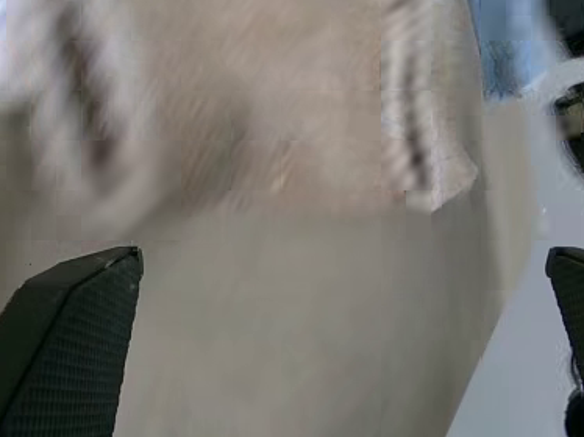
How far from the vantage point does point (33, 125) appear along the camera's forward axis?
12.4 cm

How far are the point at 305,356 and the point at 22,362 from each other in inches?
6.75

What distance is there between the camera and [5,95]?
11.9 cm

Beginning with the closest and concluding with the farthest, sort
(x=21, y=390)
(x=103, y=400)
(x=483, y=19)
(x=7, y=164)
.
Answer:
(x=21, y=390) → (x=103, y=400) → (x=7, y=164) → (x=483, y=19)

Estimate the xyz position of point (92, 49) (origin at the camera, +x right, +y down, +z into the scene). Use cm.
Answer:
(-4.5, -3.8, 13.7)

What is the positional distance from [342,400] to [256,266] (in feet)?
0.28

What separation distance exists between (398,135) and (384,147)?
0.056 ft

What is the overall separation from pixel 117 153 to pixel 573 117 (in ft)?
0.86

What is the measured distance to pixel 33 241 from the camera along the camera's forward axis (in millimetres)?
123

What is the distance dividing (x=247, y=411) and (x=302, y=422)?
0.04 m

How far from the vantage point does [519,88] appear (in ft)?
1.68

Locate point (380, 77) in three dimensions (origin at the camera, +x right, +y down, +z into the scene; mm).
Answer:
(42, -67, 290)

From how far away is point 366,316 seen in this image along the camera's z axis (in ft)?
0.92

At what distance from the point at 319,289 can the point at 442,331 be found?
0.567 ft

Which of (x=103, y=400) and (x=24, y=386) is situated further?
(x=103, y=400)

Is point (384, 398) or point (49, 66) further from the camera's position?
point (384, 398)

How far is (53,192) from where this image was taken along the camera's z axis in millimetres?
127

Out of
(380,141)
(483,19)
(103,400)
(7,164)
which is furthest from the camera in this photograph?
(483,19)

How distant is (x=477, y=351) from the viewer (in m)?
0.46

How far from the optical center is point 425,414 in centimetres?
34.2

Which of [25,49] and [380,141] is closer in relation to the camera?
[25,49]

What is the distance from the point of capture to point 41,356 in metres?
0.07

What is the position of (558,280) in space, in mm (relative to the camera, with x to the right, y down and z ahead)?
(45, 10, 103)
